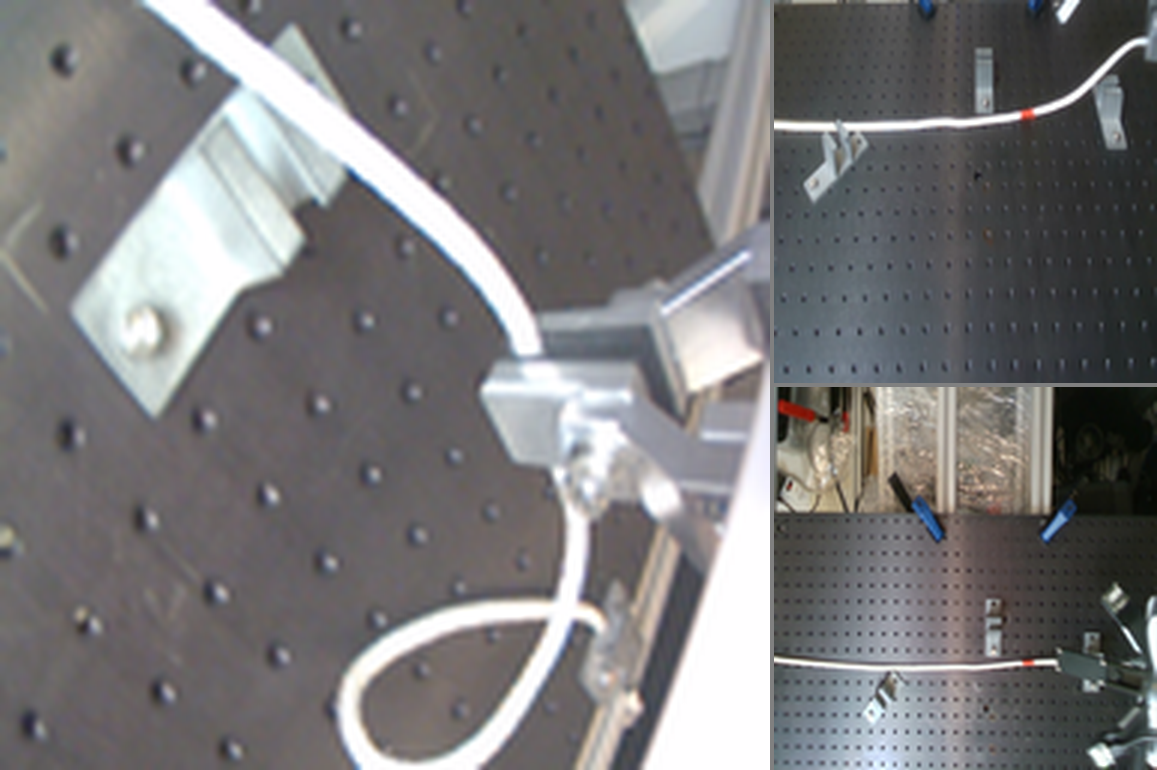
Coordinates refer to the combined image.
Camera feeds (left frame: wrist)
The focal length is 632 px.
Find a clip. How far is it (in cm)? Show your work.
Position in the image: (189, 226)
Opposite edges: (146, 205), (251, 294)
Size in the image = √((251 - 146)² + (294 - 205)²) = 138 px
True size ≈ 3.2 cm
Depth = focal length · true size / size in the image = 632 · 3.2 / 138 = 14.7 cm
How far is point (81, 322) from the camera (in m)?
0.140
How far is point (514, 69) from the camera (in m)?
0.235
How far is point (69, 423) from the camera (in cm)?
14.2
